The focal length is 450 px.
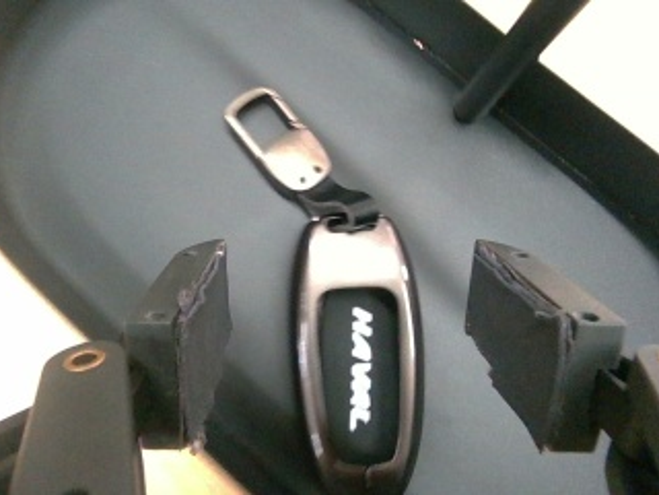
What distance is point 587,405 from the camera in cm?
7.2

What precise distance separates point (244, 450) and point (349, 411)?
0.037m

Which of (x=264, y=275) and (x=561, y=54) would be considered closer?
(x=264, y=275)

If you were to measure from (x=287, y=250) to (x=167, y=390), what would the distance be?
92 mm

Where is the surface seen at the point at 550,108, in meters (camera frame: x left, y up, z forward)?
(-0.075, 0.047, 0.155)

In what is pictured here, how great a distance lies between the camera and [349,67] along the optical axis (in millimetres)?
171

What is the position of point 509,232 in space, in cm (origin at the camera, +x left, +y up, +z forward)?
(-6.5, 0.6, 16.4)

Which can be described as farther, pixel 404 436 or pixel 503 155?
pixel 503 155

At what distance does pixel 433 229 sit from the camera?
16.2 cm

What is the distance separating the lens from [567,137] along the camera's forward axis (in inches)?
6.28

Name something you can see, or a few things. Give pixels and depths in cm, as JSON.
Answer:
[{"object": "single dark oval tray", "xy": [81, 155], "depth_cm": 15.7}]

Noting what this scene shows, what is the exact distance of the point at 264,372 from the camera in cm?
14.9

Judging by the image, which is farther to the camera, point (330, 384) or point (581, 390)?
point (330, 384)

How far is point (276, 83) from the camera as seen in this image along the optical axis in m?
0.168

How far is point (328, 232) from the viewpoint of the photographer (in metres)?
0.152

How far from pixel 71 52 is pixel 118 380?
0.154m

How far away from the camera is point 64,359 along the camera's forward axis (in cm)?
6.4

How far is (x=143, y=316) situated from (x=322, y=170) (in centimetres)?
10.3
